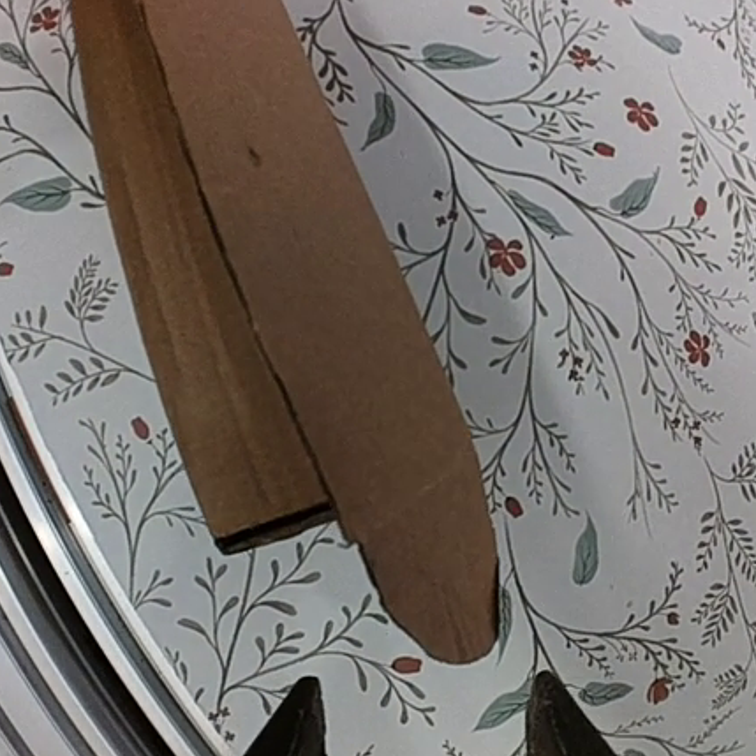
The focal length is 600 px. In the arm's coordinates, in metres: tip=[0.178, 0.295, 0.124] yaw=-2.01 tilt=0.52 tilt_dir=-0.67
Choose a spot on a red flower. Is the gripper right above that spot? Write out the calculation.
Red flower: pixel (506, 254)
Where the gripper would land: (380, 566)
Offset right in the picture ≈ 0.049 m
Offset up in the picture ≈ 0.112 m
Picture right, in the arm's axes = (cos(yaw), sin(yaw)) = (cos(-2.01), sin(-2.01)) = (-0.425, -0.905)
Picture up, in the arm's axes = (-sin(yaw), cos(yaw)) = (0.905, -0.425)
Move = offset right · picture right + offset up · picture up = 0.049 · (-0.425, -0.905) + 0.112 · (0.905, -0.425) = (0.081, -0.092) m
Goal = tip + move = (0.178, 0.295) + (0.081, -0.092) = (0.259, 0.203) m
Length of the move = √(0.081² + (-0.092)²) = 0.123 m
Lined up (within 0.02 m)? 0.123 ≥ 0.02, so no
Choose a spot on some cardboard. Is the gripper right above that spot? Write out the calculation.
Cardboard: pixel (212, 43)
Where the gripper would land: (380, 566)
Offset right in the picture ≈ -0.040 m
Offset up in the picture ≈ 0.125 m
Picture right, in the arm's axes = (cos(yaw), sin(yaw)) = (cos(-2.01), sin(-2.01)) = (-0.425, -0.905)
Picture up, in the arm's axes = (-sin(yaw), cos(yaw)) = (0.905, -0.425)
Move = offset right · picture right + offset up · picture up = -0.040 · (-0.425, -0.905) + 0.125 · (0.905, -0.425) = (0.130, -0.017) m
Goal = tip + move = (0.178, 0.295) + (0.130, -0.017) = (0.308, 0.278) m
Length of the move = √(0.130² + (-0.017)²) = 0.131 m
Lined up (within 0.02 m)? 0.131 ≥ 0.02, so no
